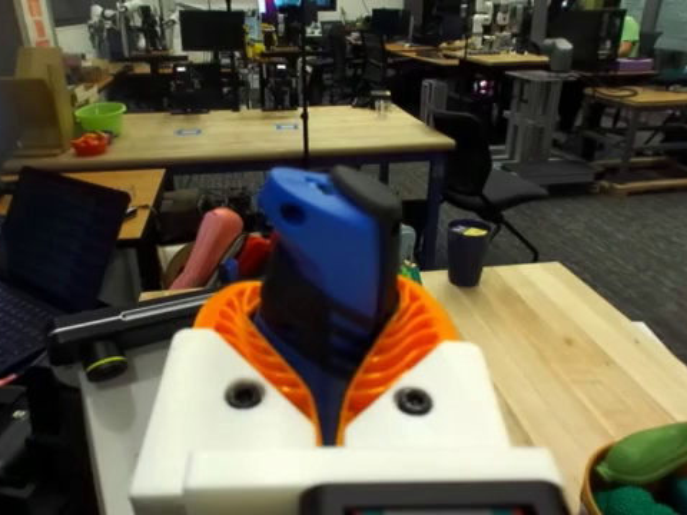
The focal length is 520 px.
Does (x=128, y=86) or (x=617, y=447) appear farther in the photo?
(x=128, y=86)

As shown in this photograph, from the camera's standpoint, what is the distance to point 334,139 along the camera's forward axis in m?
2.25

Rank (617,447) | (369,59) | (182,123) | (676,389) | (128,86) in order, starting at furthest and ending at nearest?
1. (369,59)
2. (128,86)
3. (182,123)
4. (676,389)
5. (617,447)

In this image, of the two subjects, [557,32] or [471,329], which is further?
[557,32]

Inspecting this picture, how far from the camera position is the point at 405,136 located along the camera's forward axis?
227.8 centimetres

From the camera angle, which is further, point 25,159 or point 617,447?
point 25,159

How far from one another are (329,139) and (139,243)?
112.4 centimetres

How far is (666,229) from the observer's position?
2862mm

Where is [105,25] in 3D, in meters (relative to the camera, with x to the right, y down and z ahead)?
(-1.933, -1.889, 4.119)

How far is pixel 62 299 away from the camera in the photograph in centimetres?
86.1

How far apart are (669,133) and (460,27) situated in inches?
81.69

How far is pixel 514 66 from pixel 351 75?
1.64 metres

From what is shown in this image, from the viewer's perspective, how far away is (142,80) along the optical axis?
339.4cm

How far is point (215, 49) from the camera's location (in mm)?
4225

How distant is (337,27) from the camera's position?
192.95 inches

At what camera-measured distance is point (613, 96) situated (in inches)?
129.62

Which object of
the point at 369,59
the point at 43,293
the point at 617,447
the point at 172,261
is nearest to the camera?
the point at 617,447

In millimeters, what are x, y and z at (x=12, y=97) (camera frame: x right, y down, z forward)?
(-1336, -645, 2032)

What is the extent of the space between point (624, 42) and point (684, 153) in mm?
917

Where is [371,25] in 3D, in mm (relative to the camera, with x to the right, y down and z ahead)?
(270, -2302, 5159)

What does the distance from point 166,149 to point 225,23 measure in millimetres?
2499

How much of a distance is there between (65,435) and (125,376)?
0.206ft

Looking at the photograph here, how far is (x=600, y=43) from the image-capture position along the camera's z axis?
3.54 meters
